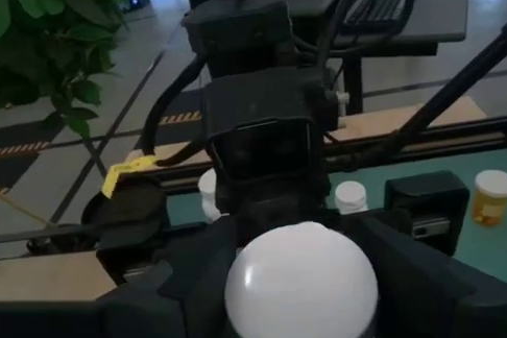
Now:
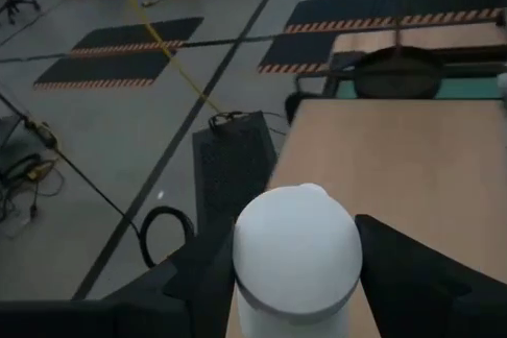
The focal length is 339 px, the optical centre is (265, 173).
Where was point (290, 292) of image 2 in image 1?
moved
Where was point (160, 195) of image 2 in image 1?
hidden
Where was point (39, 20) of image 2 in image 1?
out of view
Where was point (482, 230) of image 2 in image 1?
out of view
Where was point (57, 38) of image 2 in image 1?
out of view
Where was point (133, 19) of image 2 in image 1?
out of view
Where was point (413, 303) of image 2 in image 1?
on the gripper
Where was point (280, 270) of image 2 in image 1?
moved
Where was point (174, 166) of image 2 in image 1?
hidden
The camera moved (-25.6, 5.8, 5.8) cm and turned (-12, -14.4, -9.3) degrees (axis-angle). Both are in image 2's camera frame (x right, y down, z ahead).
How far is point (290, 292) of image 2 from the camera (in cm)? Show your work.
In image 1: it moved, so can't triangulate
Depth by eye ≈ 9.0 cm
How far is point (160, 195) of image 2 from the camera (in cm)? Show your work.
In image 1: hidden, so can't triangulate
Depth by eye ≈ 180.4 cm
